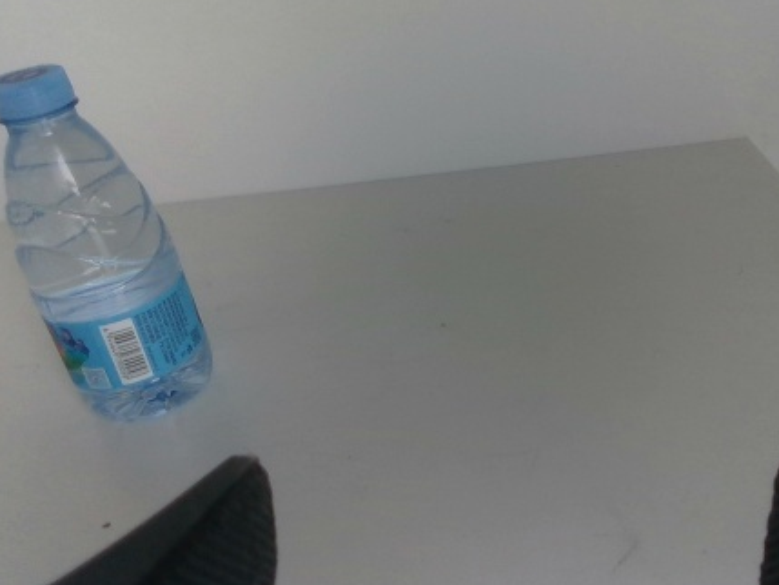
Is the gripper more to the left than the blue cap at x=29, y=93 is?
No
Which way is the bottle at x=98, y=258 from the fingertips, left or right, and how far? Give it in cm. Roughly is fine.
Something like 17 centimetres to the left.
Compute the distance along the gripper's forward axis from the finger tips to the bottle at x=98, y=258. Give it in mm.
The bottle at x=98, y=258: 240 millimetres.
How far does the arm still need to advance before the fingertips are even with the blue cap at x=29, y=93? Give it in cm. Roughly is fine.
24 centimetres or so.
